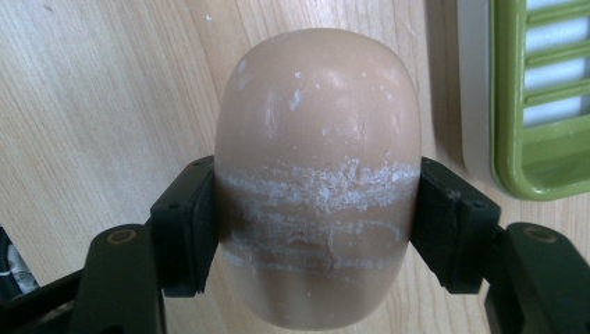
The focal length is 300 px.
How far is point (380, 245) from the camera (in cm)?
7.0
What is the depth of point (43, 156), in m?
0.137
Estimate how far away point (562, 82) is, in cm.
13.6
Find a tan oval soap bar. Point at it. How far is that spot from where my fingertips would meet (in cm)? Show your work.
Where the fingertips would meet: at (318, 184), depth ≈ 11.2 cm
Tan oval soap bar: at (317, 138), depth ≈ 6.1 cm
Forward = object depth − fingertip depth = 6.1 − 11.2 = -5.1 cm
Right of the fingertips ≈ -0.4 cm
Down from the fingertips ≈ -1.2 cm
Straight-line distance = √(forward² + right² + down²) = √((-5.1)² + (-0.4)² + (-1.2)²) = 5.3 cm
